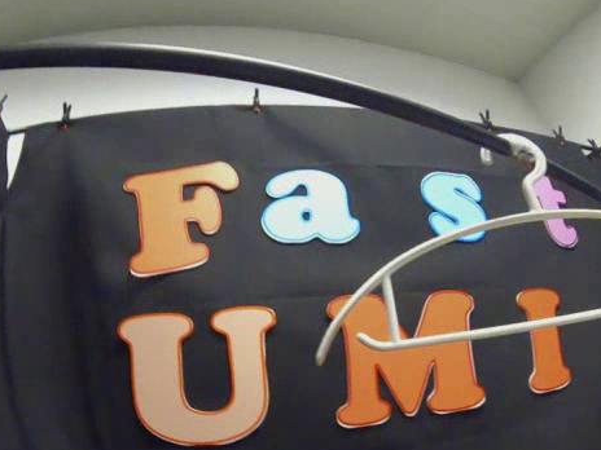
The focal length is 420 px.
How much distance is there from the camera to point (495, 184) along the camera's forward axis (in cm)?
101.4

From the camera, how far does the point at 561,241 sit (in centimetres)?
91.6

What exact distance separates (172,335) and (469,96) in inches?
77.35

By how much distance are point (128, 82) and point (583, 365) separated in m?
1.688

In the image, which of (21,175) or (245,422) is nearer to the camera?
(245,422)

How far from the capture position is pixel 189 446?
655 millimetres

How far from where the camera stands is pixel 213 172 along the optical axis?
1.027m

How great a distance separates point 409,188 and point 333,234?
0.248 m

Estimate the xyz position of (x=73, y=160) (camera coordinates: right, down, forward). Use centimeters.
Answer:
(-61.0, -23.4, 101.1)

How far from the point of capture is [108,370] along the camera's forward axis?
2.357 ft

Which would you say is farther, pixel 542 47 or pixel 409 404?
pixel 542 47

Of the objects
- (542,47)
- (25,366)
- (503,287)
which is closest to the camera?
(25,366)

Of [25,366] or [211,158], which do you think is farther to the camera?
[211,158]

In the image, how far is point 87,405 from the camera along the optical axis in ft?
2.217

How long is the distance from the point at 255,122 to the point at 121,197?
1.428 ft

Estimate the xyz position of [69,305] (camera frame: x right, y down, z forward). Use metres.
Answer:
(-0.507, 0.175, 0.791)

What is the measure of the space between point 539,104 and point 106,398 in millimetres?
2578

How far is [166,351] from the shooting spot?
757 millimetres

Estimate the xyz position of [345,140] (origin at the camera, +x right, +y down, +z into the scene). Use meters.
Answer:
(0.119, -0.267, 1.111)

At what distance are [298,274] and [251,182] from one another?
29.9 cm

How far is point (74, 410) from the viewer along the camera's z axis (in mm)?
654

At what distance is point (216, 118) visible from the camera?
3.776ft

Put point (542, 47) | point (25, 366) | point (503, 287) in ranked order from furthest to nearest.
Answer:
1. point (542, 47)
2. point (503, 287)
3. point (25, 366)
